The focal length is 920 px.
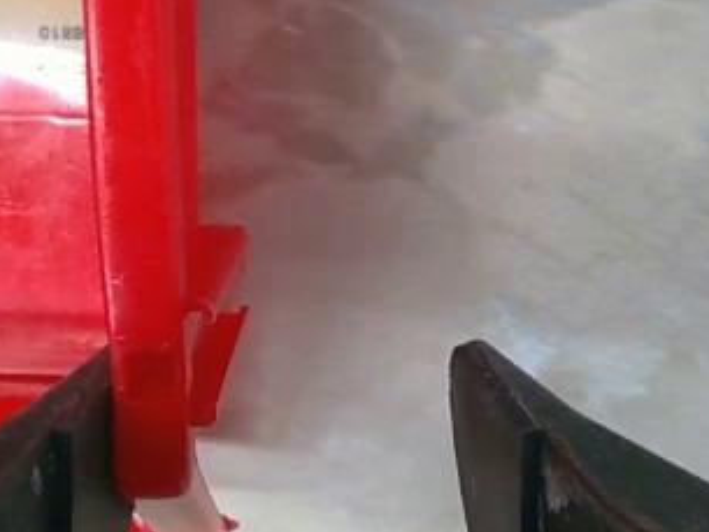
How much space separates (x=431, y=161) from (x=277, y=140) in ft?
0.103

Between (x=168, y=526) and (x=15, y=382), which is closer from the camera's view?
(x=168, y=526)

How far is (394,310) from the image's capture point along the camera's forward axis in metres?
0.194

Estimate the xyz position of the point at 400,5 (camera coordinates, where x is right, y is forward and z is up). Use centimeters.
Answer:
(0.9, 17.9, 5.1)

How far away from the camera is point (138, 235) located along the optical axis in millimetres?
112

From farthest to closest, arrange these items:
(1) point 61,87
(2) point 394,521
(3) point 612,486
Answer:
(2) point 394,521
(1) point 61,87
(3) point 612,486

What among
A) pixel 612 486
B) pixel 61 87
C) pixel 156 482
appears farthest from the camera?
pixel 61 87

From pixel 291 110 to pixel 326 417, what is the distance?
0.066 meters

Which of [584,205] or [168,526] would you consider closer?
[168,526]

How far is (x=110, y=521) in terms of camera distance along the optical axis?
0.117m

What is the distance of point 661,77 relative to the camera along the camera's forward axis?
18.2 centimetres

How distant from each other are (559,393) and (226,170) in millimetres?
85

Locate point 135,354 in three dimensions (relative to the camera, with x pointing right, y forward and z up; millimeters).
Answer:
(-28, 116, -11)

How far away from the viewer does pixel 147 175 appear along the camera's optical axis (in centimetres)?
11.0

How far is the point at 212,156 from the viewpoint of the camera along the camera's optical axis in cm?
18.6

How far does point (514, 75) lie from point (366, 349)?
2.53 inches

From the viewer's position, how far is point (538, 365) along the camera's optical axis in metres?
0.196

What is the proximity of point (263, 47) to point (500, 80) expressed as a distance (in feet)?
0.156

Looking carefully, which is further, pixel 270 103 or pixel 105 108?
pixel 270 103

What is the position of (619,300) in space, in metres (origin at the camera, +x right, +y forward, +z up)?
(0.055, 0.193, -0.007)

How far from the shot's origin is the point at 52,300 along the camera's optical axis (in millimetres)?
191

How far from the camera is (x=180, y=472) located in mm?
122

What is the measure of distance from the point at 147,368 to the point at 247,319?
3.06 inches
